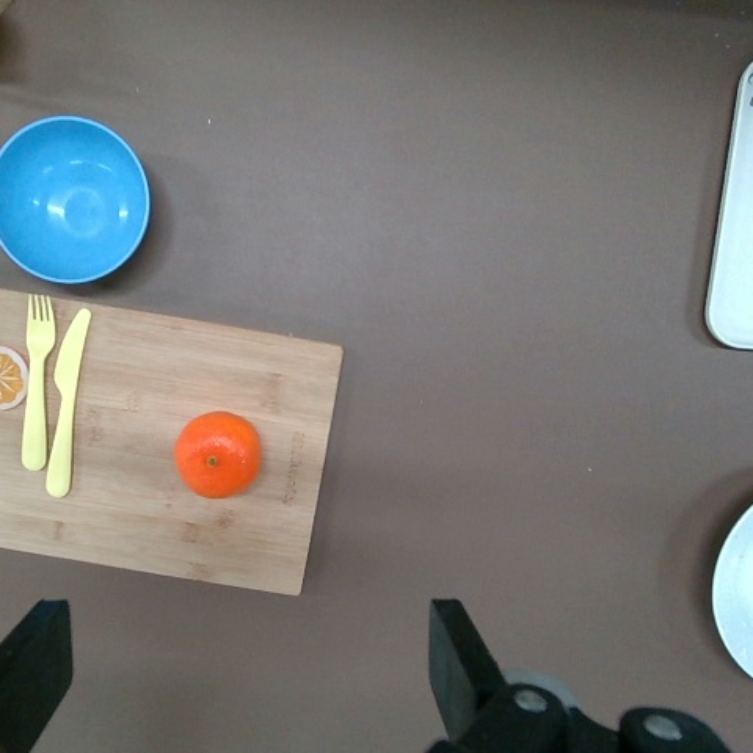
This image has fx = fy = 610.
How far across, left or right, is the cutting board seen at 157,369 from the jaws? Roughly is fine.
Left by 111mm
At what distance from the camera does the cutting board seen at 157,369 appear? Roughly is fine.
551mm
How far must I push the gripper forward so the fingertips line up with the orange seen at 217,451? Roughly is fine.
335mm
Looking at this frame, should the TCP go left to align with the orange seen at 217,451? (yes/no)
Yes
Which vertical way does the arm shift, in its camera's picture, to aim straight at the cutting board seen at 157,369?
Up
